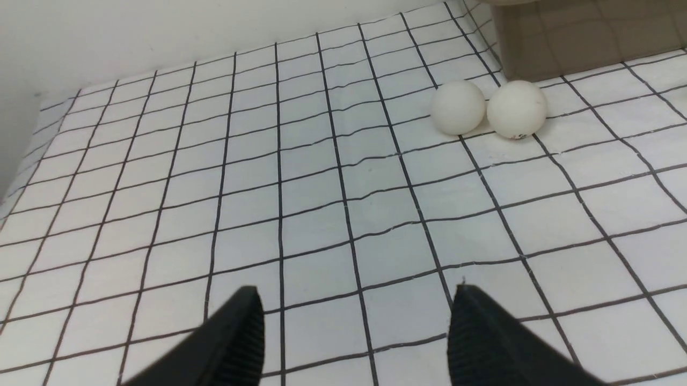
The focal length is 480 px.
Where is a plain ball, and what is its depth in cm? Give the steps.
Pixel: (459, 105)
Edge pixels: (431, 108), (485, 108)
Span in pixels = 485 - 431 = 54 px
Real span ≈ 3.9 cm
Depth = focal length · real span / span in pixels = 480 · 3.9 / 54 = 34.7 cm
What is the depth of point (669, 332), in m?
0.234
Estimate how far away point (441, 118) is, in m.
0.363
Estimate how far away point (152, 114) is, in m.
0.497
